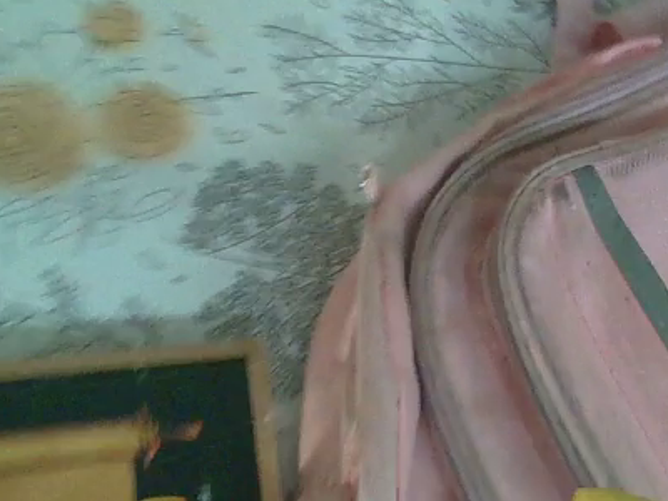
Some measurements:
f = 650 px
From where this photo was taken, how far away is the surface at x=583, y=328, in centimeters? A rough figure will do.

It's 20 cm away.

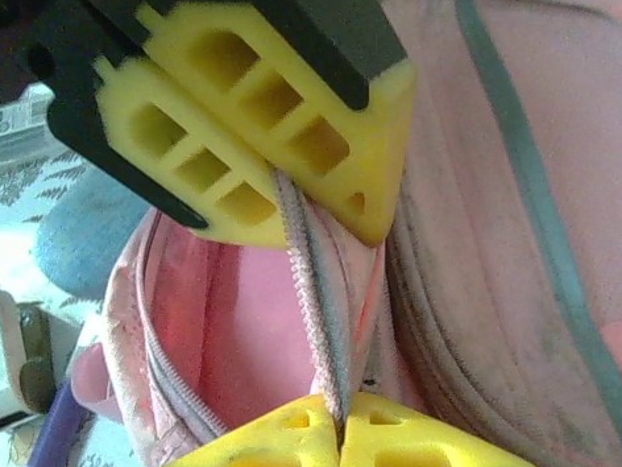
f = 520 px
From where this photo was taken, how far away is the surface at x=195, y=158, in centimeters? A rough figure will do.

It's 10 cm away.

